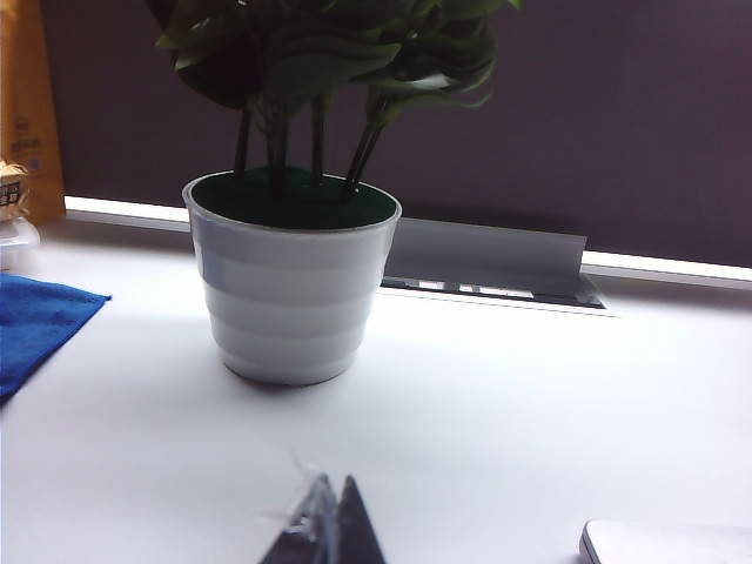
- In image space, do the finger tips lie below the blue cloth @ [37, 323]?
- Yes.
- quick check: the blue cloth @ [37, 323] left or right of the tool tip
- Left.
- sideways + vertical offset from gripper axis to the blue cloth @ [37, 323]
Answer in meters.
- Left 0.284 m and down 0.166 m.
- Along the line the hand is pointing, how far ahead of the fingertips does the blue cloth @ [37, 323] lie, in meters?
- Roughly 0.306 m.
